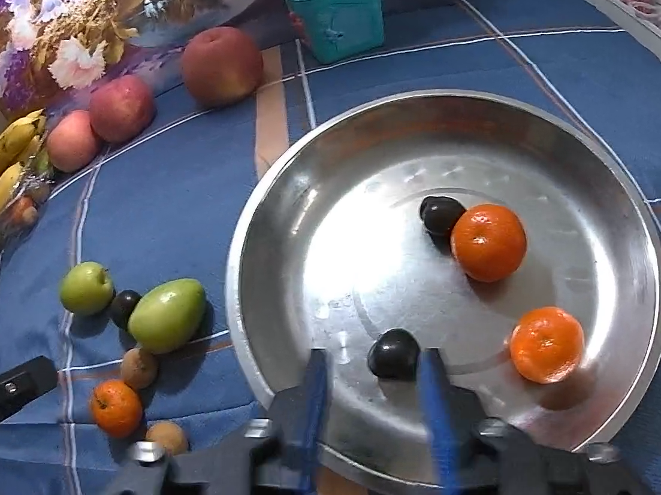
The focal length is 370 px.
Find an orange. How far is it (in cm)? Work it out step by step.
Position in the image: (488, 239)
Edge pixels: (467, 211), (511, 273)
Size in pixels = sqrt((511 - 467)^2 + (273 - 211)^2) = 76 px
True size ≈ 3.8 cm
Distance = focal length * true size / size in pixels = 370 * 3.8 / 76 = 18.5 cm
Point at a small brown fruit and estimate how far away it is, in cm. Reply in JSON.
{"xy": [138, 366], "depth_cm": 18.2}
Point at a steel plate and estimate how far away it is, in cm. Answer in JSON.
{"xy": [331, 263], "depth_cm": 21.1}
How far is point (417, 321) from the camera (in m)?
0.190
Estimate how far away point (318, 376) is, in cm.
10.3
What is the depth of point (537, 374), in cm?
14.8
